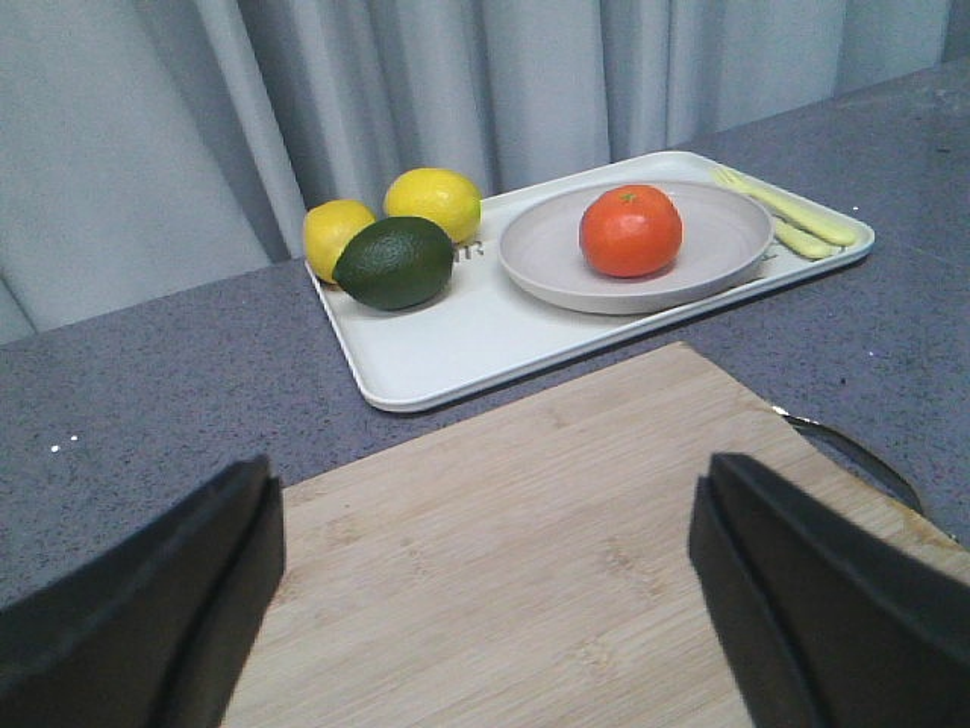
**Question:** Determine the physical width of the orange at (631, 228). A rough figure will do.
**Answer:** 7cm

